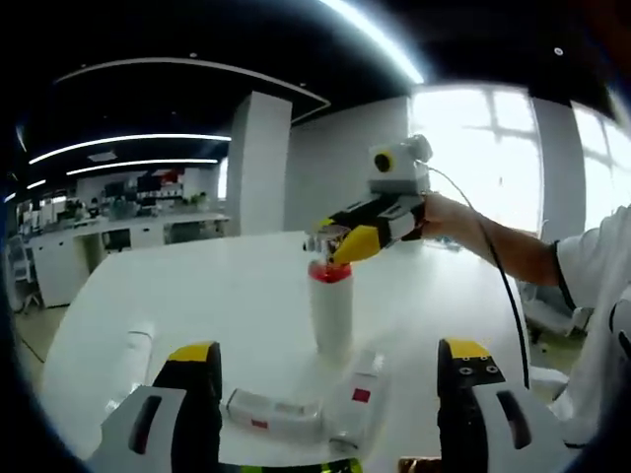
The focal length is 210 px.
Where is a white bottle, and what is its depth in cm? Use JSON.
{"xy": [329, 281], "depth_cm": 21.3}
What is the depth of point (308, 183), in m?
3.437
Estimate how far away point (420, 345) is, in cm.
25.6
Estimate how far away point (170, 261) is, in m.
0.528
